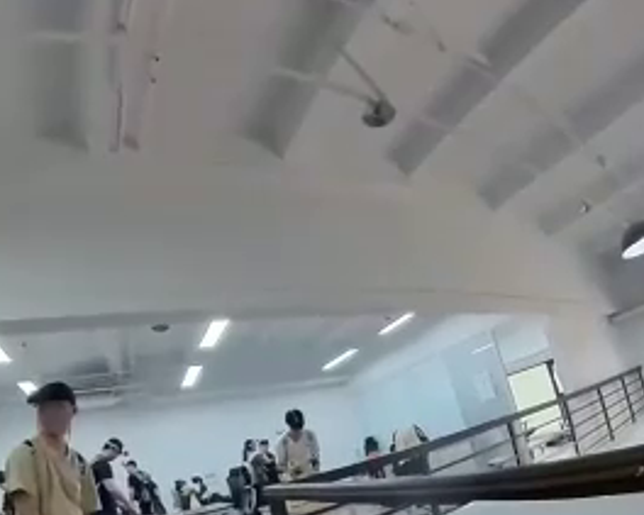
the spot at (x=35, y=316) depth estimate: 174 cm
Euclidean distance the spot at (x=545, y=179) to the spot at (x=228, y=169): 354 cm
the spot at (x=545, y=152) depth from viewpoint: 386 cm
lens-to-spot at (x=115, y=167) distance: 248 cm
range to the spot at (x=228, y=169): 291 cm
